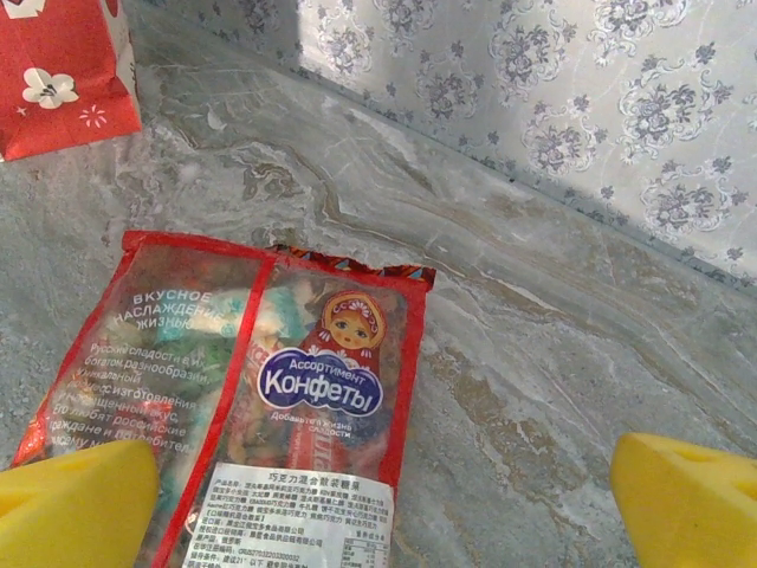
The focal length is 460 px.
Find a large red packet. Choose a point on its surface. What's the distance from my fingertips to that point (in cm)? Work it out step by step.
Where the fingertips would meet: pixel (385, 459), depth ≈ 9.3 cm
Large red packet: pixel (261, 366), depth ≈ 25.4 cm
Forward = object depth - fingertip depth = 25.4 - 9.3 = 16.1 cm
Right of the fingertips ≈ -6.6 cm
Down from the fingertips ≈ 1.0 cm
Total distance = sqrt(forward^2 + right^2 + down^2) = sqrt(16.1^2 + (-6.6)^2 + 1.0^2) = 17.4 cm
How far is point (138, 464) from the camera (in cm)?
8.8
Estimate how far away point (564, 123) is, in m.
0.40
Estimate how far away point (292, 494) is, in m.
0.22
